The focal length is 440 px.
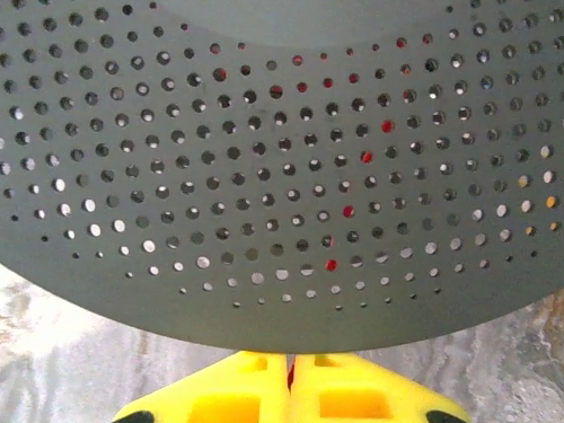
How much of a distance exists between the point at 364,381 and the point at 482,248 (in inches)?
1.16

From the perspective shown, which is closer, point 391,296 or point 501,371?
point 391,296

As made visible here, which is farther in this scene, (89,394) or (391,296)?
(89,394)

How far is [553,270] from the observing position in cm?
7.5

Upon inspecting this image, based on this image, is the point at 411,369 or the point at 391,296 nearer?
the point at 391,296

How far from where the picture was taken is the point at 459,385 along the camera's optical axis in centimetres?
28.1

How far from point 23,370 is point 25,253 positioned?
1.406ft

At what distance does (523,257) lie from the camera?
0.074 metres

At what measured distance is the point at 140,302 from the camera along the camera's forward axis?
0.077 meters

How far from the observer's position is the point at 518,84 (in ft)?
0.217

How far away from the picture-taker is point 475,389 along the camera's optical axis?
10.88 inches

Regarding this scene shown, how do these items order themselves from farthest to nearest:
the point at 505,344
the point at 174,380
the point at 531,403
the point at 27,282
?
the point at 27,282, the point at 174,380, the point at 505,344, the point at 531,403

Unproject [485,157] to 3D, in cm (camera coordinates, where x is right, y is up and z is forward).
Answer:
(3.2, 0.9, 6.9)

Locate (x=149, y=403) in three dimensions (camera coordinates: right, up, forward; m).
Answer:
(-0.020, -0.029, 0.068)

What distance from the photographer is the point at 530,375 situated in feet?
0.885

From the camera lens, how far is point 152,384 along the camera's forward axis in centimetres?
36.3

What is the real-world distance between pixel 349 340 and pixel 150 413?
1.36 inches

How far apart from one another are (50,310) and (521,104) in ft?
1.625

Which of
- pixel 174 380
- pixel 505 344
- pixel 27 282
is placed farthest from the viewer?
pixel 27 282

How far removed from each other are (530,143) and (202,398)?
2.61 inches

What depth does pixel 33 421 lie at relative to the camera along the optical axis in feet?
1.261

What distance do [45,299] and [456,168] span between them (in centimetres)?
50.0

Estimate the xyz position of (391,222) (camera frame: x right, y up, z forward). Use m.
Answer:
(0.018, -0.002, 0.072)
